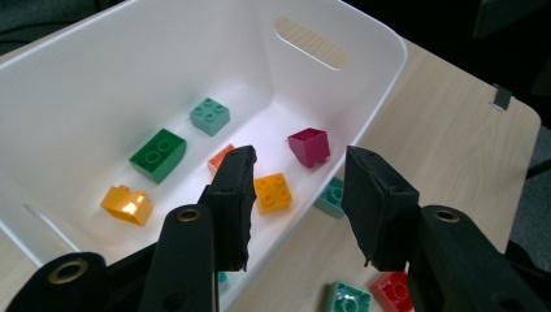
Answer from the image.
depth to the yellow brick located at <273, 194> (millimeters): 271
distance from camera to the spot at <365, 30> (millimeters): 233
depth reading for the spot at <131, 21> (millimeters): 207
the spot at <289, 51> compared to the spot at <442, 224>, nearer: spot at <442, 224>
